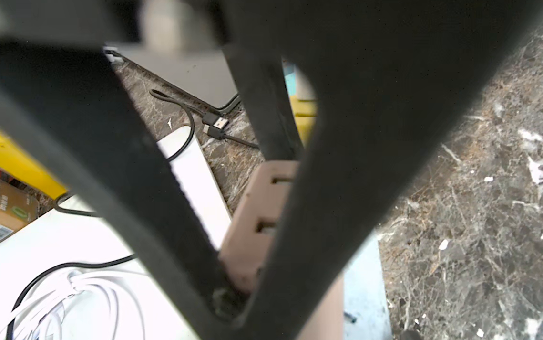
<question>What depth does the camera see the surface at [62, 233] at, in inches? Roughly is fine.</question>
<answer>roughly 12 in</answer>
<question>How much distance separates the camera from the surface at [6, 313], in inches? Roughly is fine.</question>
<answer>roughly 11 in</answer>
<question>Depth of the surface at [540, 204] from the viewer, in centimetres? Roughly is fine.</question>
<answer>roughly 18 cm</answer>
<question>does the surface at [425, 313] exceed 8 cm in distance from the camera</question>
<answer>yes</answer>
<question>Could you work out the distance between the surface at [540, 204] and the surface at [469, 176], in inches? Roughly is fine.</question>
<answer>roughly 2 in</answer>
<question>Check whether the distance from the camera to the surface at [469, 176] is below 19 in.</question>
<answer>yes</answer>
